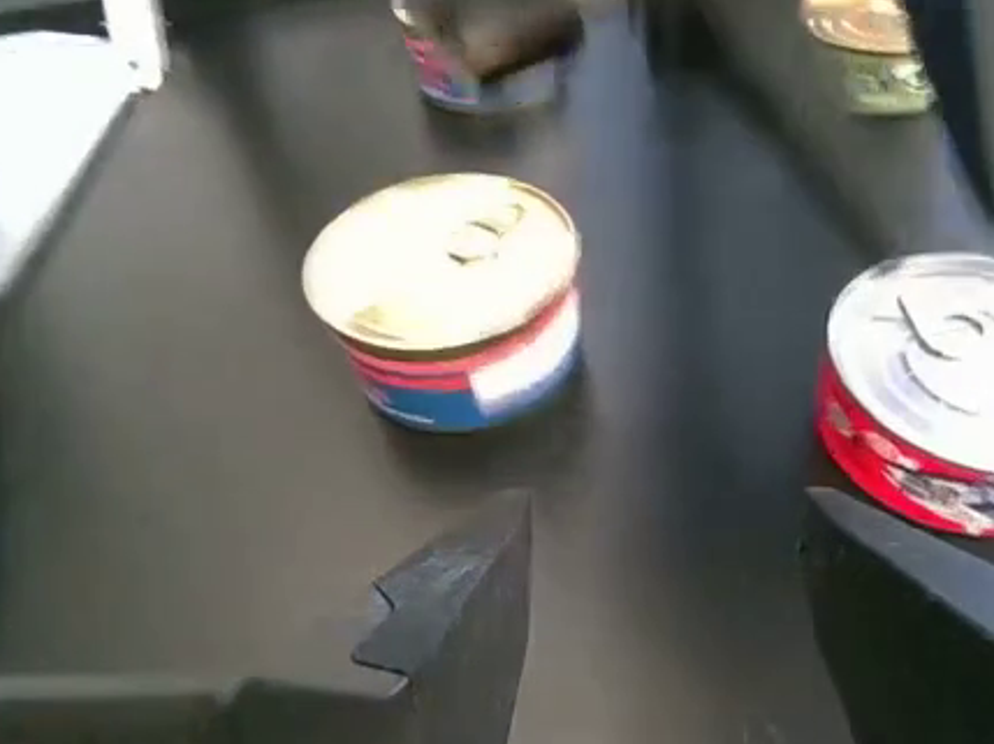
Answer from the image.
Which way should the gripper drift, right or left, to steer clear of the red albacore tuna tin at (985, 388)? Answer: left
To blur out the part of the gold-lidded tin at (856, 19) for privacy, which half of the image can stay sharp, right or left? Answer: left
